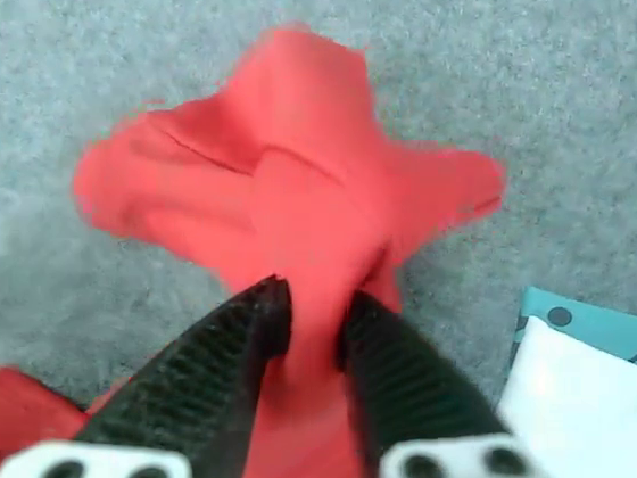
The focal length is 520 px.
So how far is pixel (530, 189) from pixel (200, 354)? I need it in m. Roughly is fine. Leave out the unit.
0.21

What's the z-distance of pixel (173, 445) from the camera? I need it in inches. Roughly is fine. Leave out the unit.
3

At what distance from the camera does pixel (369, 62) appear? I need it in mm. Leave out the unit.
263

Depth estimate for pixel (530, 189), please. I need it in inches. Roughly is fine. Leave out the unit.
10

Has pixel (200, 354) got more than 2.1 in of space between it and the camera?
yes

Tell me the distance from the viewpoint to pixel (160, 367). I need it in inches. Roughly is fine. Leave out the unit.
4

